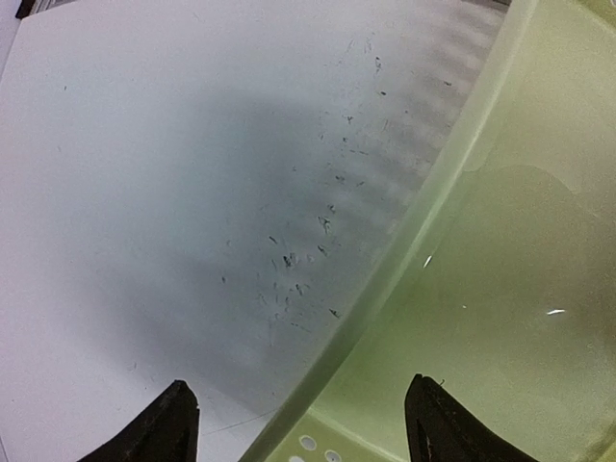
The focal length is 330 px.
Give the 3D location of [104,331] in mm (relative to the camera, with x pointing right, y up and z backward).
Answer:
(-140, -71, -200)

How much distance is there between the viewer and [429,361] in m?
0.14

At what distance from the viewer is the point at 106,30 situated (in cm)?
19.2

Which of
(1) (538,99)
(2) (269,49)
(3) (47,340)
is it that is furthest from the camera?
(3) (47,340)

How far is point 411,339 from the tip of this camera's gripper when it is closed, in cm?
7.0

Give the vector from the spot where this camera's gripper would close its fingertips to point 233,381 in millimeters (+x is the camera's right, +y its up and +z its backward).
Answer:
(-39, -33, -77)

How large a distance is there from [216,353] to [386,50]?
0.18 metres

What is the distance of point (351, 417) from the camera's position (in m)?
0.15

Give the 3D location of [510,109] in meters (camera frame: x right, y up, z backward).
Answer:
(0.096, 0.057, -0.124)

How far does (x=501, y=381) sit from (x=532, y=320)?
3.4 cm

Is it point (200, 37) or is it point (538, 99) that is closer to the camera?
point (538, 99)

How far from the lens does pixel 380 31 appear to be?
0.14 meters

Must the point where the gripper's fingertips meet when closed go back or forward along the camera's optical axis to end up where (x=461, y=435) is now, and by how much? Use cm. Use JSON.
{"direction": "back", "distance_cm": 3.4}

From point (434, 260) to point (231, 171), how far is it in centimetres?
10.8

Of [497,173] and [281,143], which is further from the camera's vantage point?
[281,143]

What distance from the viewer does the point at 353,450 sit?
0.15 m

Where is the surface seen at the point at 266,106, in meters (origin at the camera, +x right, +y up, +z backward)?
(-0.018, 0.063, -0.158)

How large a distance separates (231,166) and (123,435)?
0.435 feet

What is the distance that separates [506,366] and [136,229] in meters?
0.22

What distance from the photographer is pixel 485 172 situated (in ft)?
0.43

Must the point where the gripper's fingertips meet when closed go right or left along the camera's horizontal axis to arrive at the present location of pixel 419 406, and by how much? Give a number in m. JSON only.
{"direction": "right", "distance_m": 0.036}

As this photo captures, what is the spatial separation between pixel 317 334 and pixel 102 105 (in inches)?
8.08

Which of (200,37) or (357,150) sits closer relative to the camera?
(357,150)

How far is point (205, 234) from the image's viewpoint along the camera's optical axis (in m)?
0.17

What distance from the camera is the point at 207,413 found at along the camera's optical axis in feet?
0.58

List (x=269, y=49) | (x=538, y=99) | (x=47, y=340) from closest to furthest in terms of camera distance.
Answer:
1. (x=538, y=99)
2. (x=269, y=49)
3. (x=47, y=340)

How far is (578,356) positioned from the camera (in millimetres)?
118
